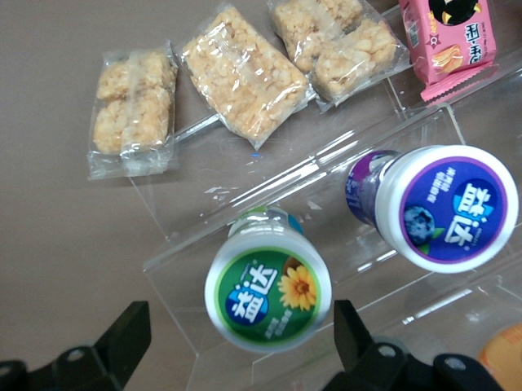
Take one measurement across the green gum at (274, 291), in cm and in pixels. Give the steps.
Actual size: about 5.5 cm
Opposite edges: (214, 257), (324, 320)
Size in pixels = sqrt((324 - 214)^2 + (320 - 257)^2) = 127 px
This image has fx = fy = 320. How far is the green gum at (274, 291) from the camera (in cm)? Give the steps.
Distance = focal length * actual size / size in pixels = 320 * 5.5 / 127 = 13.9 cm
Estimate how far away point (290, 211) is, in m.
0.30
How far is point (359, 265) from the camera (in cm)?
30.6
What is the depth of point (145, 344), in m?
0.14
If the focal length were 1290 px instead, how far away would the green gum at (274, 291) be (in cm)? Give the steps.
Distance = focal length * actual size / size in pixels = 1290 * 5.5 / 127 = 55.9 cm
